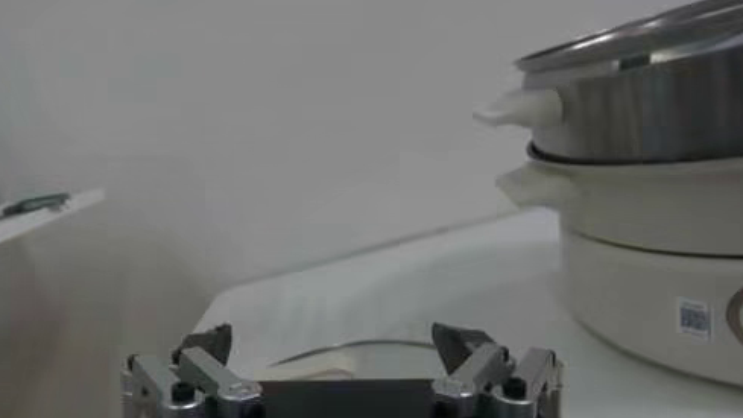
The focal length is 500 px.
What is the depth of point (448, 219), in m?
0.736
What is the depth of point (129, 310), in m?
0.834
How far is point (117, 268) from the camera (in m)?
0.818
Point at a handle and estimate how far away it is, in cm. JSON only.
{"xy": [531, 108], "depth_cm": 33.4}
